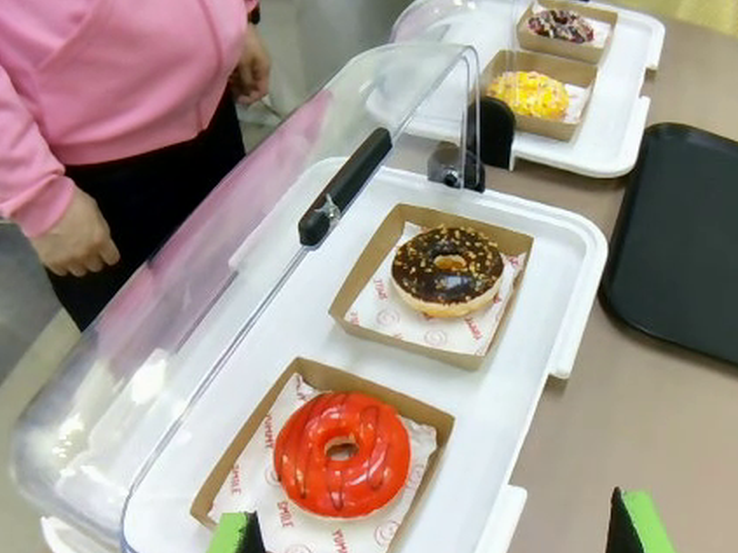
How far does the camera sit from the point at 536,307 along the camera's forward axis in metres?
0.522

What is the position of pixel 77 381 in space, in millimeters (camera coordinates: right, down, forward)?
(-146, 50, 290)

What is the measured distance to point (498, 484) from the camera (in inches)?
16.07

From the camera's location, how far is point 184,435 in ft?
1.512

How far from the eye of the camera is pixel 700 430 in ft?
1.427

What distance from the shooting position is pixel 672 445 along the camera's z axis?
16.92 inches

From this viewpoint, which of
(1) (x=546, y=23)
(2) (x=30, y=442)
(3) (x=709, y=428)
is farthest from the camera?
(1) (x=546, y=23)

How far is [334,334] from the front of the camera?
0.518 metres

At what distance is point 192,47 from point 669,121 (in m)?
0.583

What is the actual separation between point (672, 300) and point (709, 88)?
1.427ft

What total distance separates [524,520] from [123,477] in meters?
0.273

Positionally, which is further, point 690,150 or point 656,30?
point 656,30

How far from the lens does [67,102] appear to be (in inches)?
24.82

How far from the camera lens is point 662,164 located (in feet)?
2.151

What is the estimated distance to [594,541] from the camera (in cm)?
38.6

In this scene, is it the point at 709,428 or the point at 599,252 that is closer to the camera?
the point at 709,428

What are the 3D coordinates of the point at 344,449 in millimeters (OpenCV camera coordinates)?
(-17, 117, 419)

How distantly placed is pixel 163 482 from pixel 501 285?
12.38 inches

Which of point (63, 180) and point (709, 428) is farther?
point (63, 180)

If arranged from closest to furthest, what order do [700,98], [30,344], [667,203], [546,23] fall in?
1. [667,203]
2. [700,98]
3. [546,23]
4. [30,344]

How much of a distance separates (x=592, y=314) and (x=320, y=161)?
285 millimetres

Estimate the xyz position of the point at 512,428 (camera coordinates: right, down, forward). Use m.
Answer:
(0.105, 0.110, 0.445)

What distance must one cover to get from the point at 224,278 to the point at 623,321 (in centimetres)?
35.0
